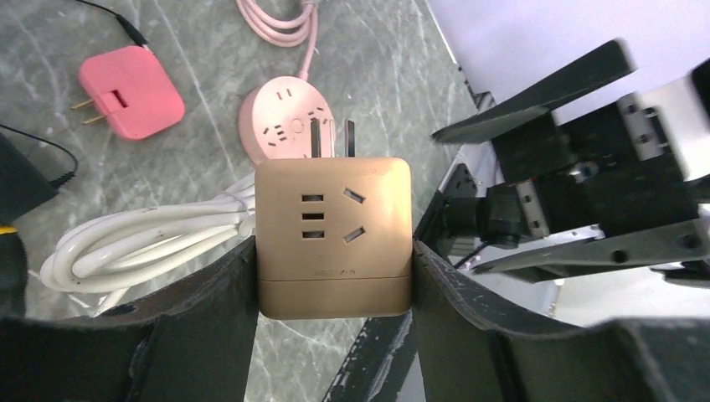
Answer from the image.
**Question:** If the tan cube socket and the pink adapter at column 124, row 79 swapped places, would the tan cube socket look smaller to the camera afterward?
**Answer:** yes

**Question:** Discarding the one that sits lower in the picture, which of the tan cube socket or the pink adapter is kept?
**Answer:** the pink adapter

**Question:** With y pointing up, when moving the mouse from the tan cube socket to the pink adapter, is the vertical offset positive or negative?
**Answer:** positive

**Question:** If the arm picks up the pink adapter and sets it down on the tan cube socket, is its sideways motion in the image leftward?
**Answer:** no

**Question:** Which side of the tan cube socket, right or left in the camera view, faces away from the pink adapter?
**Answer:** right

